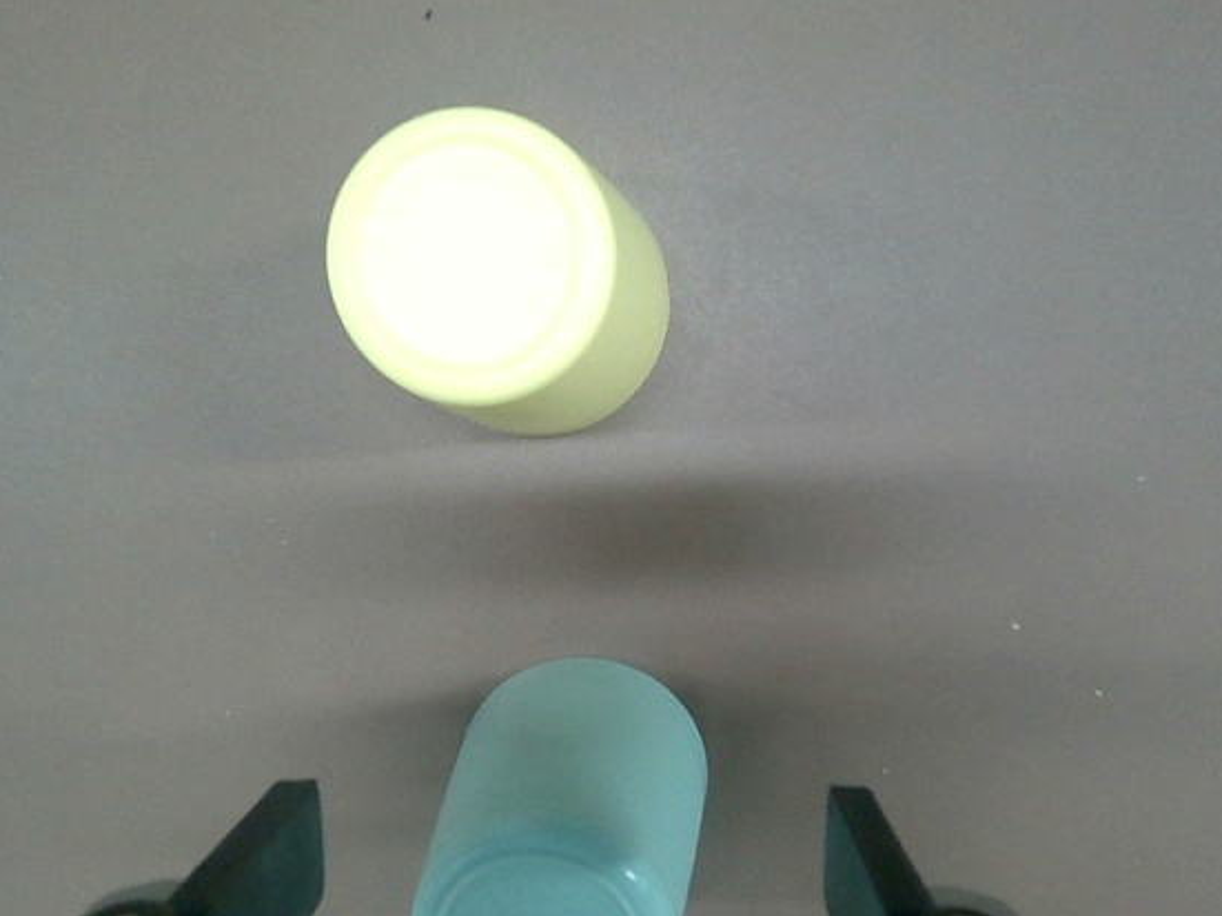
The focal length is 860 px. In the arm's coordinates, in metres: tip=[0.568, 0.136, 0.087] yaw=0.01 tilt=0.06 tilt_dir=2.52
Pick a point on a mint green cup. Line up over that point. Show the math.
Mint green cup: pixel (566, 848)
Spot straight below the gripper: (606, 713)
Error right in the image ≈ -0.004 m
Error up in the image ≈ -0.013 m
Image right, in the arm's axes = (cos(yaw), sin(yaw)) = (cos(0.01), sin(0.01)) = (1.000, 0.010)
Image up, in the arm's axes = (-sin(yaw), cos(yaw)) = (-0.010, 1.000)
Move = error right × image right + error up × image up = -0.004 × (1.000, 0.010) + (-0.013) × (-0.010, 1.000) = (-0.004, -0.013) m
Target = tip + move = (0.568, 0.136) + (-0.004, -0.013) = (0.564, 0.123) m
Distance to move = √((-0.004)² + (-0.013)²) = 0.014 m
Lined up already (within 0.02 m)? 0.014 < 0.02, so yes
